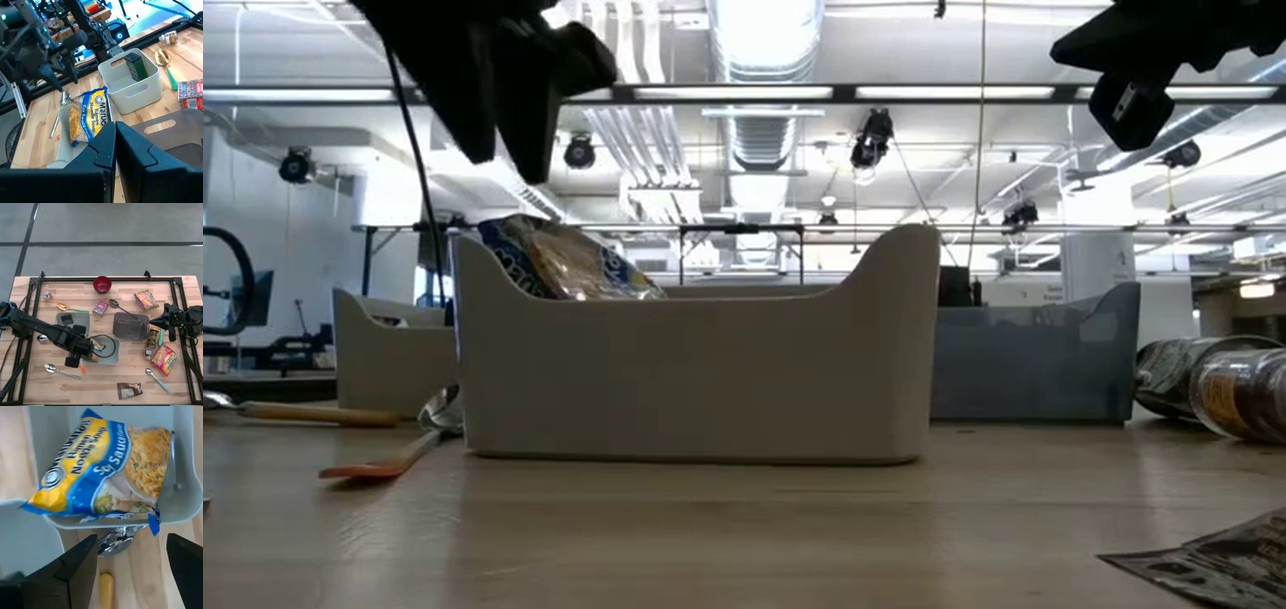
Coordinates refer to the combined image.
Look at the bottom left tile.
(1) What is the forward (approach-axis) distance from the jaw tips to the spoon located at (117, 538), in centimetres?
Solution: Approximately 10.0 cm.
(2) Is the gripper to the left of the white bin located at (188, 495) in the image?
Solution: yep
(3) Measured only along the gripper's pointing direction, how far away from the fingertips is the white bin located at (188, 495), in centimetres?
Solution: 7.6 cm.
